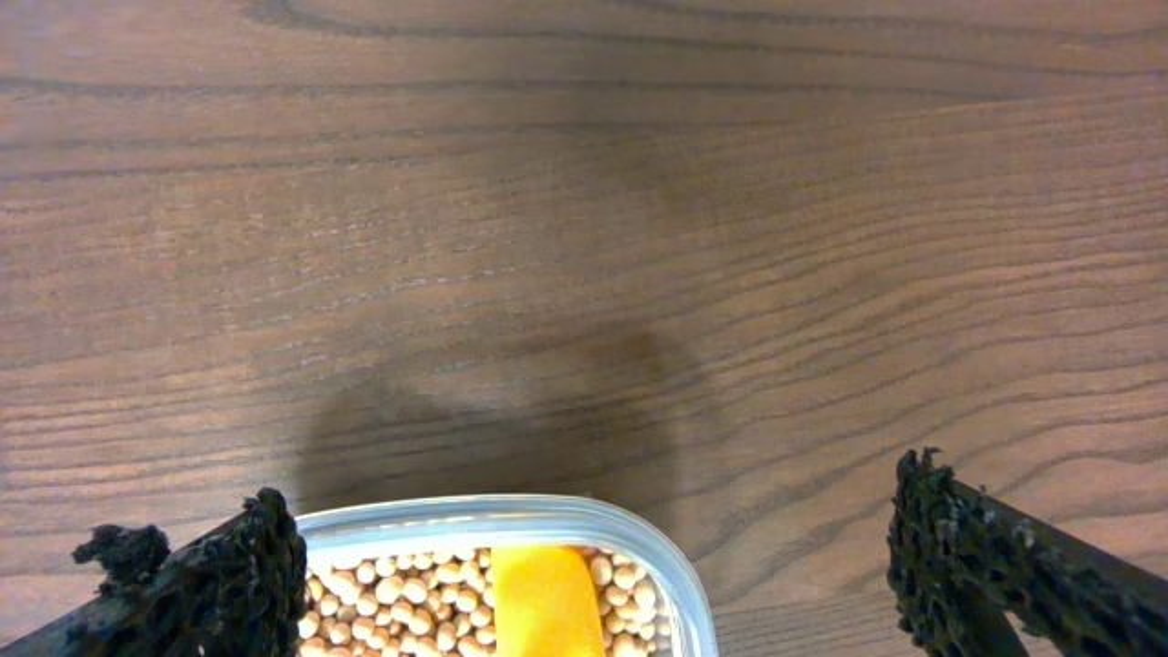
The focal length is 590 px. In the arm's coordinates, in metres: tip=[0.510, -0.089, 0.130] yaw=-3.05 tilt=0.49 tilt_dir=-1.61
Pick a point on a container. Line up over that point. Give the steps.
Container: at (477, 521)
Spot straight below the gripper: (555, 434)
Error right in the image ≈ -0.023 m
Error up in the image ≈ -0.015 m
Image right, in the arm's axes = (cos(yaw), sin(yaw)) = (cos(-3.05), sin(-3.05)) = (-0.996, -0.091)
Image up, in the arm's axes = (-sin(yaw), cos(yaw)) = (0.091, -0.996)
Move = error right · image right + error up · image up = -0.023 · (-0.996, -0.091) + (-0.015) · (0.091, -0.996) = (0.022, 0.017) m
Target = tip + move = (0.510, -0.089) + (0.022, 0.017) = (0.532, -0.072) m
Distance to move = √(0.022² + 0.017²) = 0.028 m
Lined up before the move (within 0.02 m)? 0.028 ≥ 0.02, so no
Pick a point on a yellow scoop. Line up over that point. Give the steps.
Yellow scoop: at (544, 594)
Spot straight below the gripper: (555, 434)
Error right in the image ≈ -0.005 m
Error up in the image ≈ -0.039 m
Image right, in the arm's axes = (cos(yaw), sin(yaw)) = (cos(-3.05), sin(-3.05)) = (-0.996, -0.091)
Image up, in the arm's axes = (-sin(yaw), cos(yaw)) = (0.091, -0.996)
Move = error right · image right + error up · image up = -0.005 · (-0.996, -0.091) + (-0.039) · (0.091, -0.996) = (0.001, 0.039) m
Target = tip + move = (0.510, -0.089) + (0.001, 0.039) = (0.511, -0.050) m
Distance to move = √(0.001² + 0.039²) = 0.039 m
Lined up before the move (within 0.02 m)? 0.039 ≥ 0.02, so no
